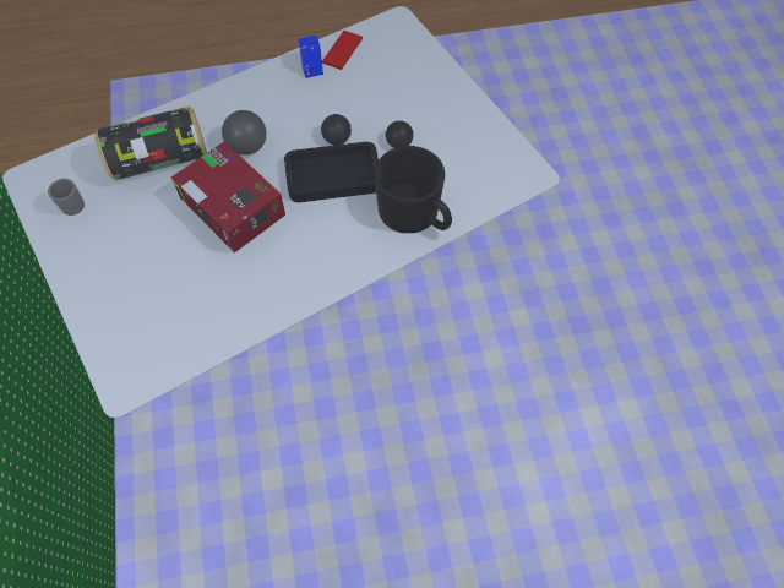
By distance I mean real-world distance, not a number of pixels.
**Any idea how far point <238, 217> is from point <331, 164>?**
6.1 inches

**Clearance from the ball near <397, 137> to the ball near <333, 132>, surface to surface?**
1.8 inches

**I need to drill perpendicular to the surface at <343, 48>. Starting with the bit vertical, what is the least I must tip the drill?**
0 degrees

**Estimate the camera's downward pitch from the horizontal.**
62 degrees

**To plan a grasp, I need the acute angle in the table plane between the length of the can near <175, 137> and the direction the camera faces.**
70 degrees

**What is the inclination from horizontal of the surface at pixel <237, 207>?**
0 degrees

